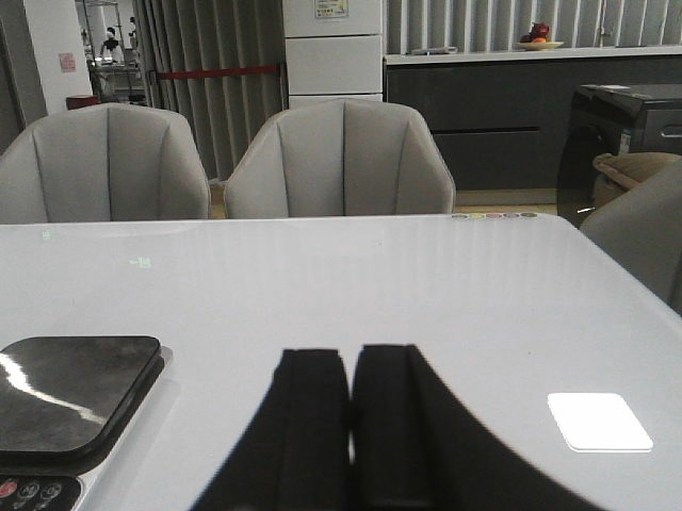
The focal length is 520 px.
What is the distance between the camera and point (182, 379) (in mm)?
462

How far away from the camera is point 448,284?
0.62 meters

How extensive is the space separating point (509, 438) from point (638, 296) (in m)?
0.30

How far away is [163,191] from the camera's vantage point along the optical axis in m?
1.13

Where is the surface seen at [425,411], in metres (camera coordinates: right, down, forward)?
(0.016, 0.031, 0.097)

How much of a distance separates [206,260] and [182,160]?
1.465 feet

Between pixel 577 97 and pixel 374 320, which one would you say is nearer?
pixel 374 320

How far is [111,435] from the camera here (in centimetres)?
35.3

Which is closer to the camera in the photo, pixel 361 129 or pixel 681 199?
pixel 681 199

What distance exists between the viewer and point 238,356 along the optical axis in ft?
1.62

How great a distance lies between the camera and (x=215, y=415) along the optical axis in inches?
16.30

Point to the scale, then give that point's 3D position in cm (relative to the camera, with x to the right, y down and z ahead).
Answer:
(69,388), at (-19.9, 10.8, 39.3)

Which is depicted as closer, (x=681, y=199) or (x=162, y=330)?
(x=162, y=330)

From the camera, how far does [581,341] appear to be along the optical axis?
0.50 m

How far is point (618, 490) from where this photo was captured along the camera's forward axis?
0.34 m

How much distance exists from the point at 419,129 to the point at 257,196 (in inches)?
14.42

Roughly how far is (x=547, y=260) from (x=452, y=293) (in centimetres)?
16.2

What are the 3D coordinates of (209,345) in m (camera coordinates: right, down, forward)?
(-0.126, 0.100, 0.515)
